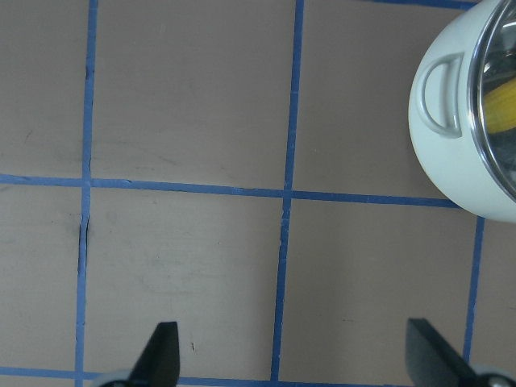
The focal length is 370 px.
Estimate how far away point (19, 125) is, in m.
0.44
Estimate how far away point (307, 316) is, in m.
0.46
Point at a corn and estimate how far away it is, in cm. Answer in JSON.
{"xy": [501, 100], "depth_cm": 37.5}
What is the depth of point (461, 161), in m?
0.34
